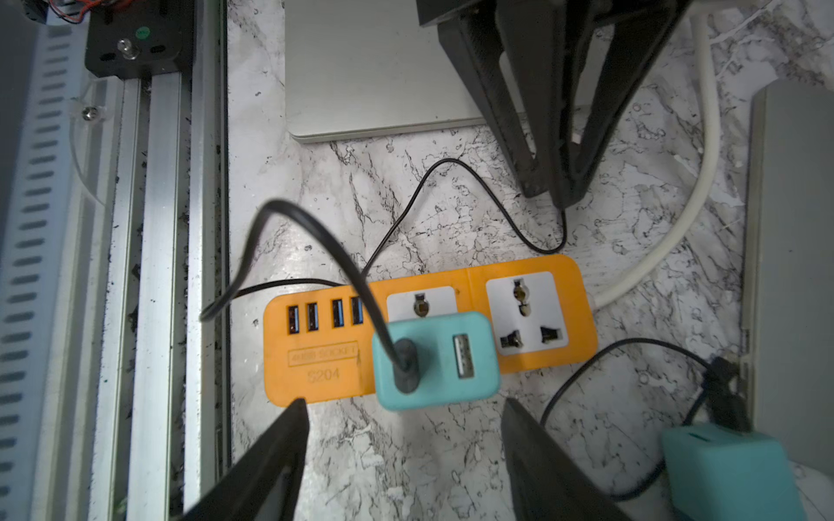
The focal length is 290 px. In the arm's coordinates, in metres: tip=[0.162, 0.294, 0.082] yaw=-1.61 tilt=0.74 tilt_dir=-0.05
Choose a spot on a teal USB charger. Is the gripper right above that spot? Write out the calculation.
Teal USB charger: pixel (453, 341)
Where the gripper would land: (408, 419)
Offset right in the picture ≈ 0.014 m
Offset up in the picture ≈ 0.024 m
Picture right, in the arm's axes = (cos(yaw), sin(yaw)) = (cos(-1.61), sin(-1.61)) = (-0.039, -0.999)
Picture up, in the arm's axes = (-sin(yaw), cos(yaw)) = (0.999, -0.039)
Move = offset right × picture right + offset up × picture up = 0.014 × (-0.039, -0.999) + 0.024 × (0.999, -0.039) = (0.023, -0.015) m
New position = tip + move = (0.162, 0.294) + (0.023, -0.015) = (0.185, 0.279) m
Length of the move = √(0.023² + (-0.015)²) = 0.027 m
Lined up (within 0.02 m)? 0.027 ≥ 0.02, so no
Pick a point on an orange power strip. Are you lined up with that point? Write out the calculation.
Orange power strip: pixel (317, 324)
Where the gripper would land: (408, 419)
Offset right in the picture ≈ -0.045 m
Offset up in the picture ≈ 0.030 m
Picture right, in the arm's axes = (cos(yaw), sin(yaw)) = (cos(-1.61), sin(-1.61)) = (-0.039, -0.999)
Picture up, in the arm's axes = (-sin(yaw), cos(yaw)) = (0.999, -0.039)
Move = offset right × picture right + offset up × picture up = -0.045 × (-0.039, -0.999) + 0.030 × (0.999, -0.039) = (0.032, 0.044) m
New position = tip + move = (0.162, 0.294) + (0.032, 0.044) = (0.194, 0.338) m
Length of the move = √(0.032² + 0.044²) = 0.054 m
Lined up (within 0.02 m)? 0.054 ≥ 0.02, so no
